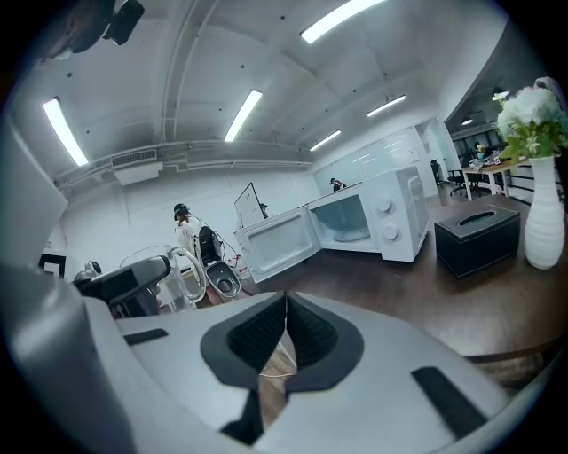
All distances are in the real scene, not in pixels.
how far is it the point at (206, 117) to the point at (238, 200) The distance from the point at (206, 117) to the point at (238, 200) is 2139 millimeters.
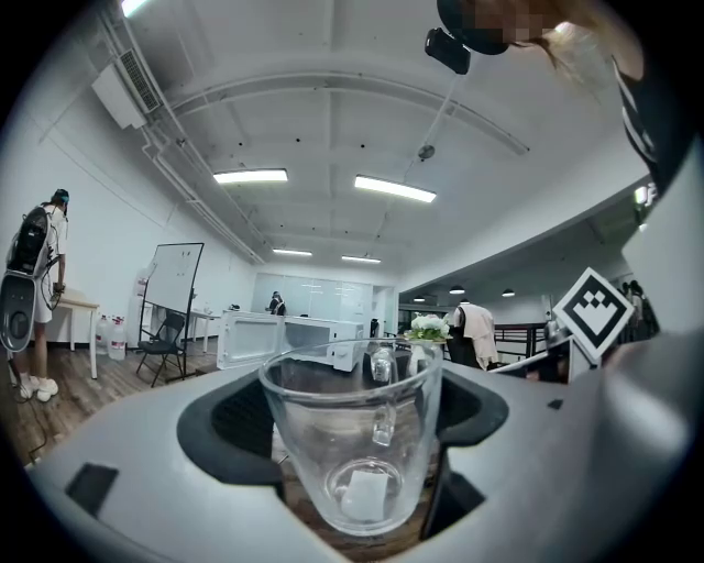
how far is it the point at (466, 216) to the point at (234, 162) The distance from the point at (466, 216) to the point at (234, 162) is 4977 millimeters.
